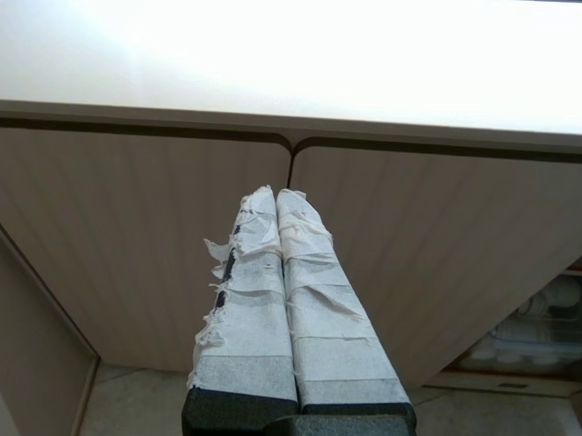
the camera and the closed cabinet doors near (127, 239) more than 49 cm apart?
yep
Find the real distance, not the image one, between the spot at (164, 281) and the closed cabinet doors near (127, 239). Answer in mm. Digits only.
138
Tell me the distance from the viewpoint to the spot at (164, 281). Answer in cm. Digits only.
73.6
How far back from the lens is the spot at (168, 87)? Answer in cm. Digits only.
45.5
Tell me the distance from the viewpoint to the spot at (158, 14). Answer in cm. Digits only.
54.0
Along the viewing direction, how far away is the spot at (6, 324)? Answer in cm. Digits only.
71.0
